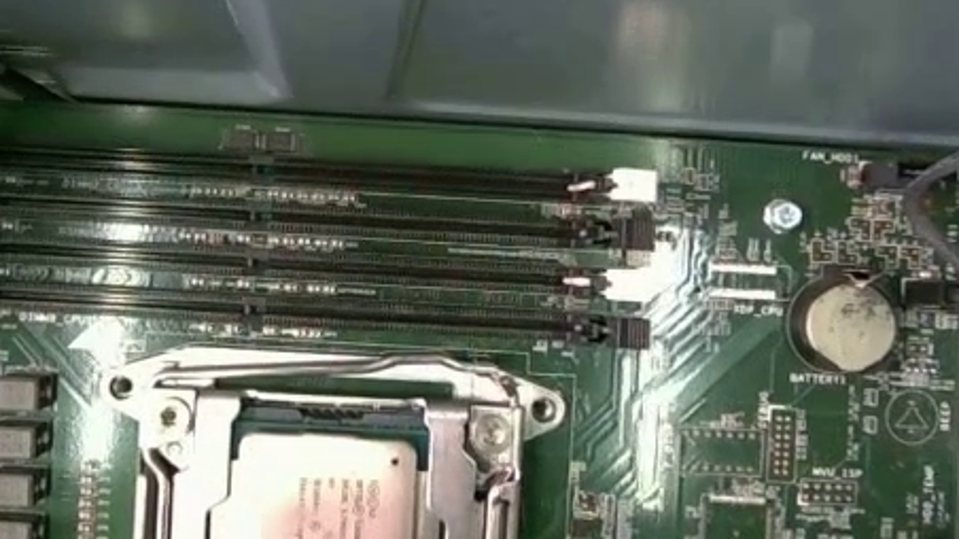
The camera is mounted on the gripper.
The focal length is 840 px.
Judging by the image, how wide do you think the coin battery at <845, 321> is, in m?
0.024m
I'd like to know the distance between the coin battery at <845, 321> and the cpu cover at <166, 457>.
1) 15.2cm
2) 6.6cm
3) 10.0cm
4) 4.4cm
1) 15.2cm
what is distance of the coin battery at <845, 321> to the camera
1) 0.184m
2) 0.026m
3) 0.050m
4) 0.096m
1) 0.184m
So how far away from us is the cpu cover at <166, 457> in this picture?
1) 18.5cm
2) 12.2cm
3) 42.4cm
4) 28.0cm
1) 18.5cm
